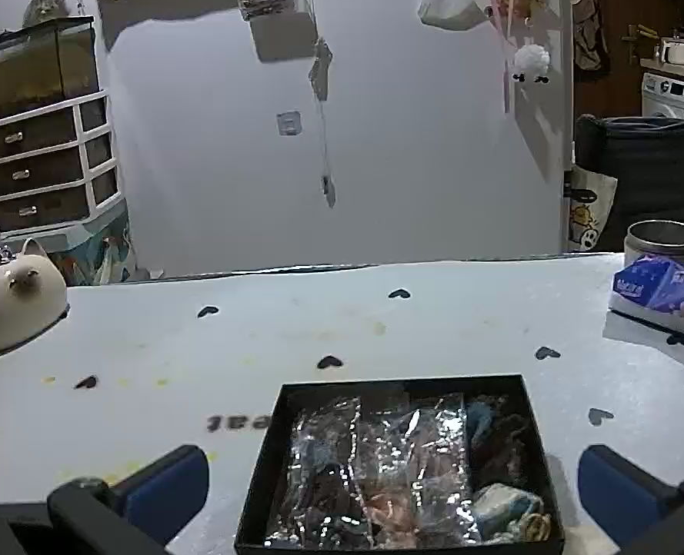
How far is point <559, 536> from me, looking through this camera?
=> It's 0.9 feet away.
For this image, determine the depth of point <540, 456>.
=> 1.2 feet, roughly.
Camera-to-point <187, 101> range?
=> Estimated at 4.5 feet.
